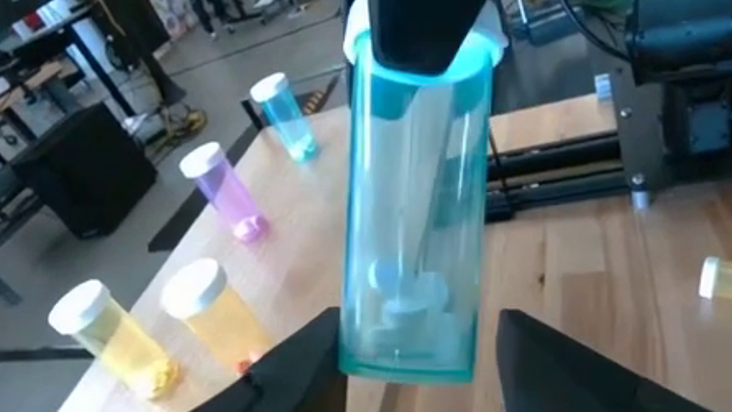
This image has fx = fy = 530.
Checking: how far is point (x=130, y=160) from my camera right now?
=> 132.7 in
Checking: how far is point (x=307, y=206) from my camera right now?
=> 13.7 in
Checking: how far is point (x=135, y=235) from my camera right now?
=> 117.4 in
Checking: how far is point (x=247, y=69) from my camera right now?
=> 177.7 in
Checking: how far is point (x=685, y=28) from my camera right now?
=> 14.4 in
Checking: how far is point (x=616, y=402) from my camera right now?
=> 2.6 in
